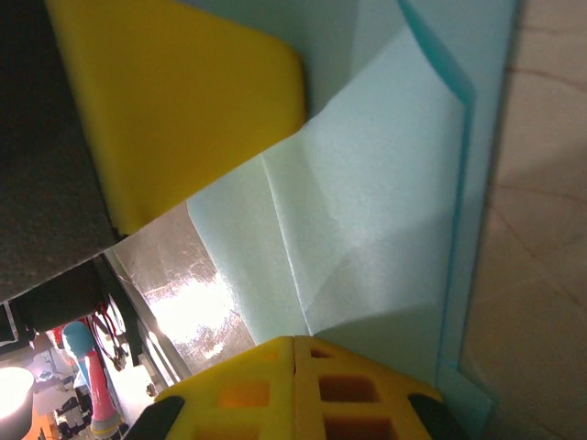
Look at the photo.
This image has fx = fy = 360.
front-most of the spot at pixel (x=59, y=319), the spot at pixel (x=486, y=65) = spot at pixel (x=486, y=65)
3D dist the spot at pixel (x=119, y=195) to the spot at pixel (x=486, y=65) (meters) = 0.051
the spot at pixel (x=366, y=23) distance to camera (meters) = 0.055
Euclidean distance the spot at pixel (x=366, y=23) to the spot at pixel (x=111, y=134) (meters) = 0.041
shallower of the spot at pixel (x=119, y=195) and the spot at pixel (x=68, y=330) = spot at pixel (x=119, y=195)
distance camera to the spot at pixel (x=521, y=375) (meters) = 0.051
